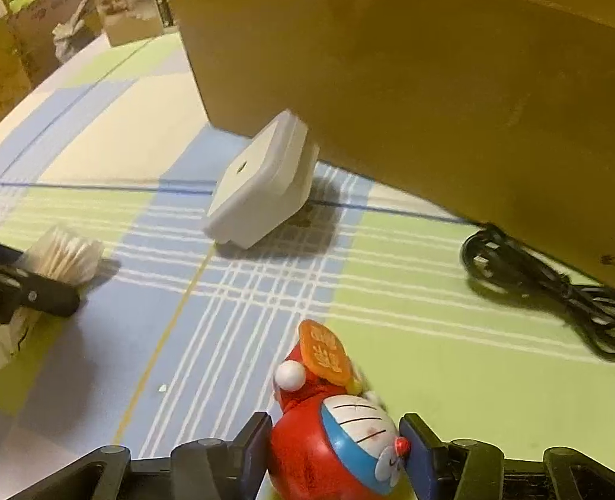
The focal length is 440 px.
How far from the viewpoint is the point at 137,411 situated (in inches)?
7.26

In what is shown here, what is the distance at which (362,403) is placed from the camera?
11.9 centimetres

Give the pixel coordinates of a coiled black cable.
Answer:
(557, 287)

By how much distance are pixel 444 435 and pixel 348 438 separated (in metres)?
0.07

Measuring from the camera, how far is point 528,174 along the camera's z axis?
18.5 cm

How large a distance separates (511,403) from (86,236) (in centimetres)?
27.1

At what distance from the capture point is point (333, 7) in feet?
0.62

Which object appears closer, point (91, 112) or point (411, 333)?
point (411, 333)

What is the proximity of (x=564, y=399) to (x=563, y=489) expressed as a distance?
4.58 inches

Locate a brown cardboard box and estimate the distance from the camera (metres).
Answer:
(456,86), 0.179 metres

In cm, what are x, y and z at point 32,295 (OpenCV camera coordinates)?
(-13.6, 1.7, 18.8)

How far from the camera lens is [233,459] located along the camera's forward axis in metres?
0.10

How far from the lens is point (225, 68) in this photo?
27.2 cm

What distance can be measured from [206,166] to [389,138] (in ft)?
0.44

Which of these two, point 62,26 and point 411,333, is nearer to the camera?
point 411,333

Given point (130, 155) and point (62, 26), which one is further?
point (62, 26)

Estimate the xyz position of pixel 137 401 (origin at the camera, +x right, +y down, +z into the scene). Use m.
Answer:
(-0.081, 0.068, 0.188)

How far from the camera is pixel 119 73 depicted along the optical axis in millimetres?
465

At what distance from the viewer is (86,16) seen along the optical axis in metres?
0.98
